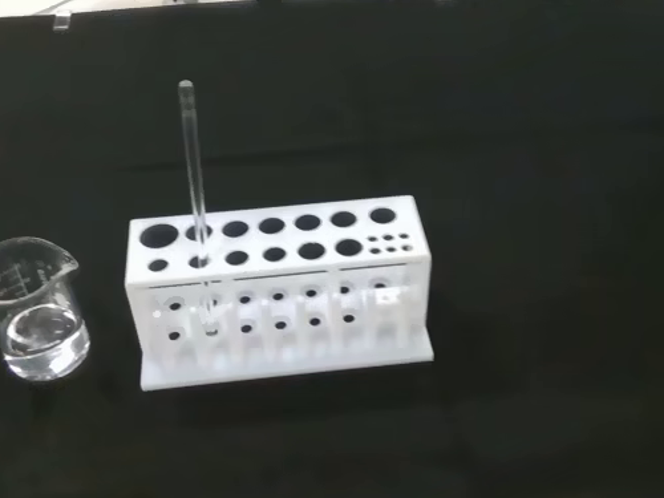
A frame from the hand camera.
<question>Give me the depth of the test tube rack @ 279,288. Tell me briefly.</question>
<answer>624mm or so.</answer>
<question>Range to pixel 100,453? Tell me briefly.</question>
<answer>I'd estimate 594mm.</answer>
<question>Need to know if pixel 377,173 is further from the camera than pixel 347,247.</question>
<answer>yes</answer>
